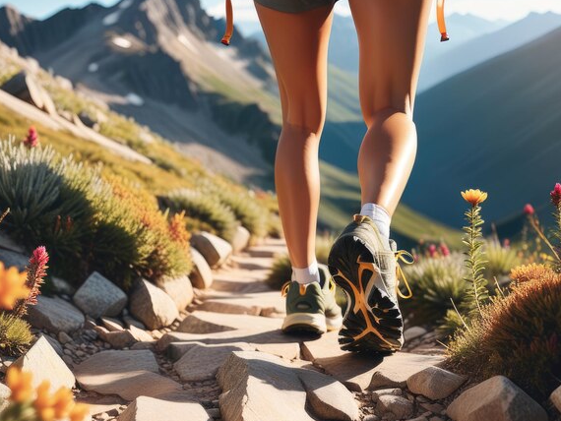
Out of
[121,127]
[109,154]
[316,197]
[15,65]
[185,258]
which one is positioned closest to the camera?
[316,197]

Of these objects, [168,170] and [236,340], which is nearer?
[236,340]

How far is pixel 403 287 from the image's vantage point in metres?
6.15

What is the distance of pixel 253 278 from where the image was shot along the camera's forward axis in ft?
23.1

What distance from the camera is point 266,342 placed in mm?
3394

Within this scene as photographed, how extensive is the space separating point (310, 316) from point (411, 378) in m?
0.90

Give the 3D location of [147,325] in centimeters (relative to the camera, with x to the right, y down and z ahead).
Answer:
(-98, 84, 424)

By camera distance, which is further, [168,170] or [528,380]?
[168,170]

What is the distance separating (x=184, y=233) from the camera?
546 centimetres

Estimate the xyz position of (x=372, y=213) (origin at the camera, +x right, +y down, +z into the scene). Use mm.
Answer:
(389, 15, 2450)

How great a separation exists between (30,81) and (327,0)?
11.7 meters

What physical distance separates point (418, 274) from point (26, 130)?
17.6ft

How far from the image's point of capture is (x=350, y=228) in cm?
237

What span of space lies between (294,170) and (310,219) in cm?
28

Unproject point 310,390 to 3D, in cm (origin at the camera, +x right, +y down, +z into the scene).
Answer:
(13, 76, 246)

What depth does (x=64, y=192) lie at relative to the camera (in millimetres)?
4548

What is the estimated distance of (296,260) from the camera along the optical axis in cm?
320

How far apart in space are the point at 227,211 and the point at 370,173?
6331 mm

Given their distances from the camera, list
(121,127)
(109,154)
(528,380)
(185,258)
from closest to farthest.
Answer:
(528,380) < (185,258) < (109,154) < (121,127)

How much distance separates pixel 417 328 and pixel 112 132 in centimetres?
1219

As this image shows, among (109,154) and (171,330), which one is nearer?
(171,330)

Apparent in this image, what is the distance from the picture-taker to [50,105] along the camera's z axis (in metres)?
13.1

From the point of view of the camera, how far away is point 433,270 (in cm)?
572
